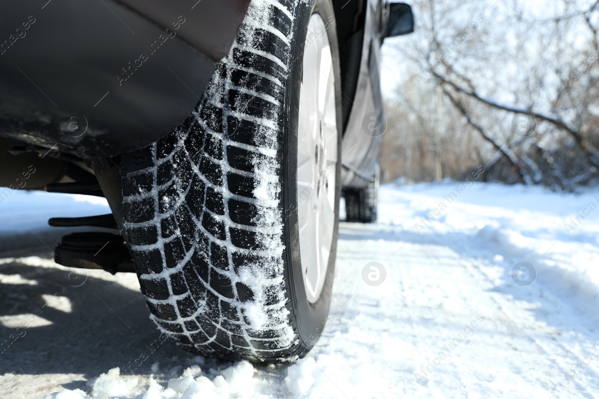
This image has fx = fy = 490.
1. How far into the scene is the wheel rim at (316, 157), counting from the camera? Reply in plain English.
Roughly 846 millimetres.
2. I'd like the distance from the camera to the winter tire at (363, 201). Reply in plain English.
Approximately 2365 millimetres.
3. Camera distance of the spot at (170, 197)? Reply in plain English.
The depth is 627 millimetres.
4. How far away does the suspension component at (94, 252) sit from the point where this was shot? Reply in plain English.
Looks like 731 millimetres.
